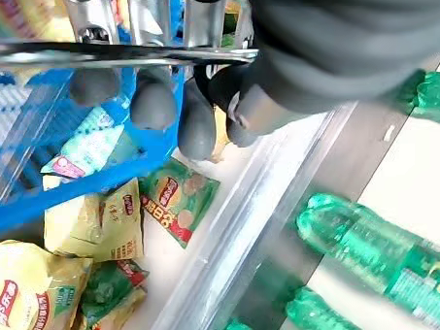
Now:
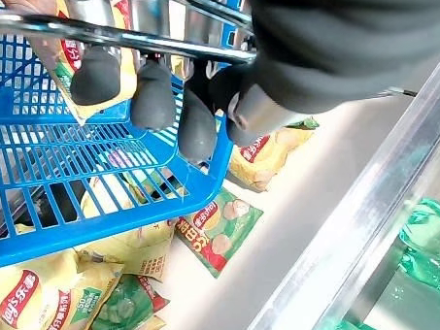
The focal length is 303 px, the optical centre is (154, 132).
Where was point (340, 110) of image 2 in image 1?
hidden
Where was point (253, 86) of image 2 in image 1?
on the gripper
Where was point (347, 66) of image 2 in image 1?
on the gripper
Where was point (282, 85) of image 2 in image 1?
on the gripper
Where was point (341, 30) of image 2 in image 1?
on the gripper
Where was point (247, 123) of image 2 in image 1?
on the gripper
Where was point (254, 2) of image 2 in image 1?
on the gripper
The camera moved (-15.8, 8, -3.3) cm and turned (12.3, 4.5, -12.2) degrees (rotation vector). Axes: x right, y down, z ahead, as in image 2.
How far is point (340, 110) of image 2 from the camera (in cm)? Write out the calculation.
In image 1: hidden, so can't triangulate
Depth: about 62.3 cm
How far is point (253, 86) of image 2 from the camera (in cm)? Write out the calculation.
In image 1: it moves with the camera, so can't triangulate
Depth: about 8.7 cm
